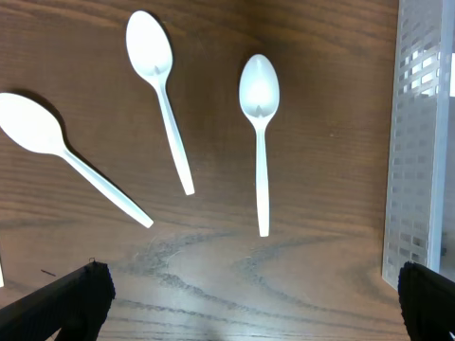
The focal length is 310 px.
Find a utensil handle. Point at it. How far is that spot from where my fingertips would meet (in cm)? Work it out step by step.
Where the fingertips would meet: pixel (248, 280), depth ≈ 9.5 cm
Utensil handle: pixel (111, 192), depth ≈ 28.1 cm
Ahead = object depth - fingertip depth = 28.1 - 9.5 = 18.6 cm
Right of the fingertips ≈ -12.7 cm
Down from the fingertips ≈ -1.4 cm
Straight-line distance = √(ahead² + right² + down²) = √(18.6² + (-12.7)² + (-1.4)²) = 22.6 cm
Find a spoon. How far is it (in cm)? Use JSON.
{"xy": [28, 123], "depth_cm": 26.8}
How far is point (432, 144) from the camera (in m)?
0.243
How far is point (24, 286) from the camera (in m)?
0.274
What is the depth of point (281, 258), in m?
0.299
